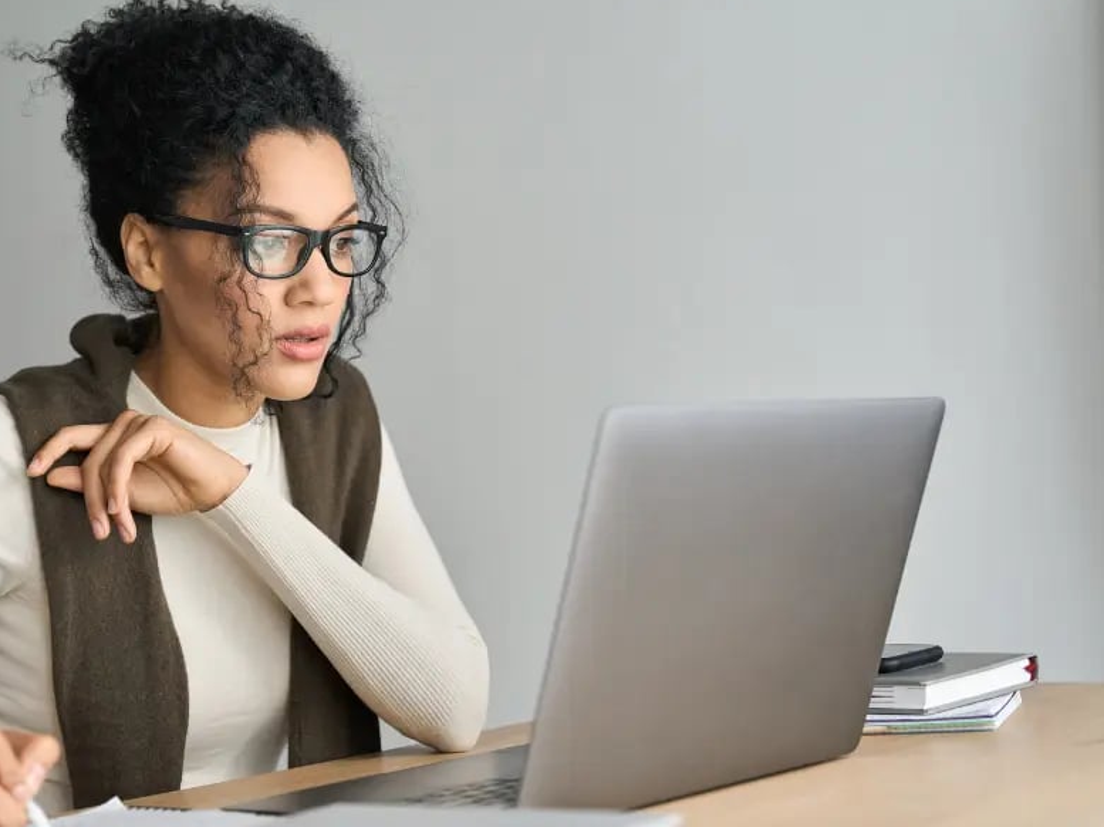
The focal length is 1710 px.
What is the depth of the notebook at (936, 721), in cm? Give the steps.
Endpoints: (862, 732), (1019, 707)
Physical span ≈ 12.7 cm
Span in pixels = √((1019 − 862)² + (732 − 707)²) = 159 px
Distance from the camera = focal length × physical span / span in pixels = 1710 × 12.7 / 159 = 136.6 cm
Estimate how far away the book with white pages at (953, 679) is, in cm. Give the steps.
Endpoints: (868, 702), (1038, 659)
Physical span ≈ 14.4 cm
Span in pixels = √((1038 − 868)² + (702 − 659)²) = 175 px
Distance from the camera = focal length × physical span / span in pixels = 1710 × 14.4 / 175 = 140.7 cm
